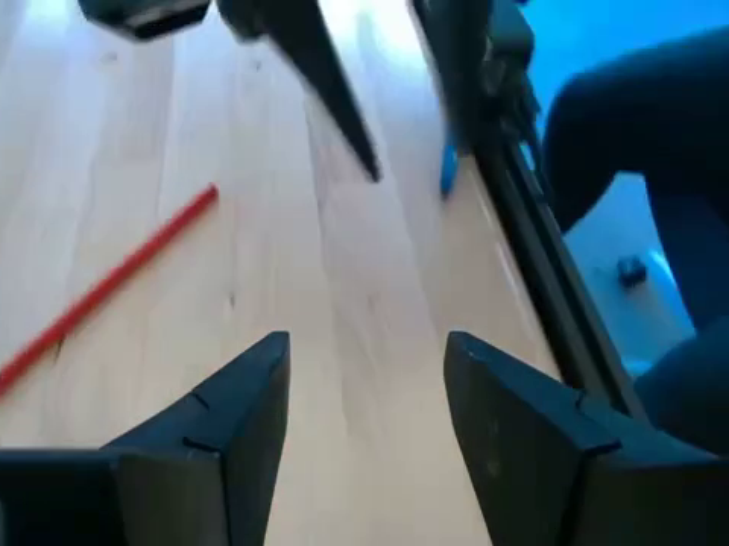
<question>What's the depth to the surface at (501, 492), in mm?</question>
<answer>82 millimetres</answer>
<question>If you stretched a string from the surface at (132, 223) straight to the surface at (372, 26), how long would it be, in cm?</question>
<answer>25.4 centimetres</answer>
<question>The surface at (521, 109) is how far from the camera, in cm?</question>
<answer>29.9 centimetres</answer>
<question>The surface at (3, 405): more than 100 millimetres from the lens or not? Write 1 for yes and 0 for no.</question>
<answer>1</answer>
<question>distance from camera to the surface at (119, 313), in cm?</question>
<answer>25.0 centimetres</answer>
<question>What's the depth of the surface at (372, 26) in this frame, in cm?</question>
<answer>40.3 centimetres</answer>
